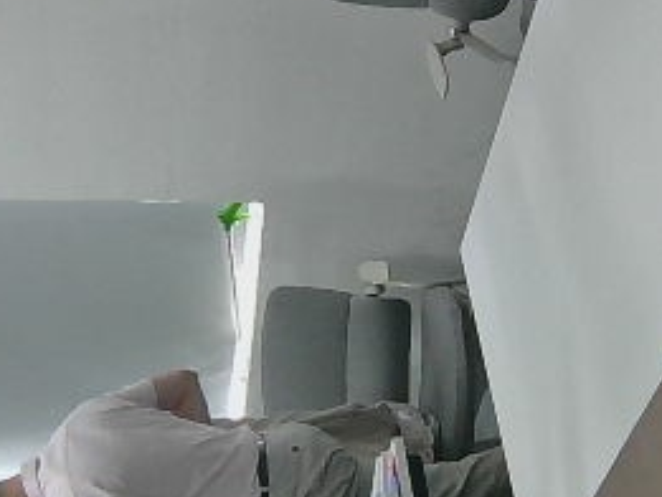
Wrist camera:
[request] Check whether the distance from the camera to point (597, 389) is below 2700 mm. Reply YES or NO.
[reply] YES
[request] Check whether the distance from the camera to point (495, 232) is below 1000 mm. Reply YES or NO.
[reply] NO
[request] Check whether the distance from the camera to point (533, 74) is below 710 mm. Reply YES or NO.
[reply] NO
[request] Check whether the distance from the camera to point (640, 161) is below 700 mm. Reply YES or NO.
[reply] NO
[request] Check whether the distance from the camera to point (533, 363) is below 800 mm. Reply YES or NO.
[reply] NO
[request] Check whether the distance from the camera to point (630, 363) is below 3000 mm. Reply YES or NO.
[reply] YES
